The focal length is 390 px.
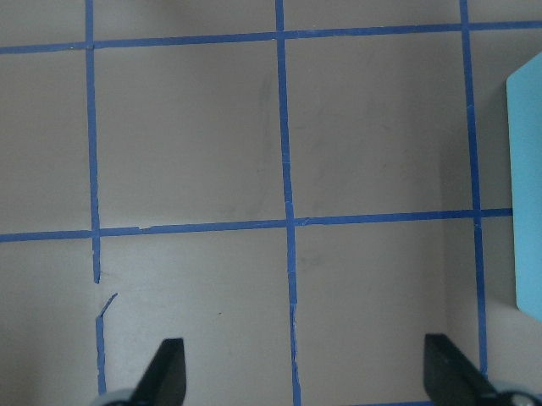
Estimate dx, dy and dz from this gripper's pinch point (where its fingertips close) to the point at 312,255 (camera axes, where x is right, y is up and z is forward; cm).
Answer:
(3.6, -1.0, 33.9)

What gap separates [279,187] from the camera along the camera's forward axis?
19.63 inches

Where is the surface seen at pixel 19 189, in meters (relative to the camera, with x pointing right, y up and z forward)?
(-0.327, 0.014, 0.496)

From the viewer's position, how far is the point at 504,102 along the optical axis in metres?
0.501

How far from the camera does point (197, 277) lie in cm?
49.7

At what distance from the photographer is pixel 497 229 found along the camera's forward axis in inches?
19.68

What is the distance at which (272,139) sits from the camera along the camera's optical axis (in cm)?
49.9

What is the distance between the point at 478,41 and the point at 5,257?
66.6 cm

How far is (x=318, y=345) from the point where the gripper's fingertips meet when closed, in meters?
0.363

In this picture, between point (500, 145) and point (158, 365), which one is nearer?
point (158, 365)

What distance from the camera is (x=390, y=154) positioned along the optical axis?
1.640 feet

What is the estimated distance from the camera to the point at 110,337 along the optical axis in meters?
0.496

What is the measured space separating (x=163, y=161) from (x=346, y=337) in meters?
0.324

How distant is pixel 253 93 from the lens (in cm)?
49.9

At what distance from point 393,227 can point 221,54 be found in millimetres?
311

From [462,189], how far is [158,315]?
420 millimetres

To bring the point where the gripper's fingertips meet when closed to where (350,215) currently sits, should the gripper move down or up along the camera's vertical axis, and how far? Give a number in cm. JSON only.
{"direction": "up", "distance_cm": 4.1}

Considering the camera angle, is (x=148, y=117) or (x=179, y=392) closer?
(x=179, y=392)

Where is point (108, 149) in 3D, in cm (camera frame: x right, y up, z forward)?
(-21.3, 6.5, 49.7)

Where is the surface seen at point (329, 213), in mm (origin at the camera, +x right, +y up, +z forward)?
(68, -17, 499)

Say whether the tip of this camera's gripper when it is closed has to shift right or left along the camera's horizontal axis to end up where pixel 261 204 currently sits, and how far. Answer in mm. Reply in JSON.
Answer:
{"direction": "left", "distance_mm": 30}

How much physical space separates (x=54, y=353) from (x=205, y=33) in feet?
1.478

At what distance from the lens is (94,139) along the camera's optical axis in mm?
497

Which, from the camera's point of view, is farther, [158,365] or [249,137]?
[249,137]

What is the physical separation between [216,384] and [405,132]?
401mm
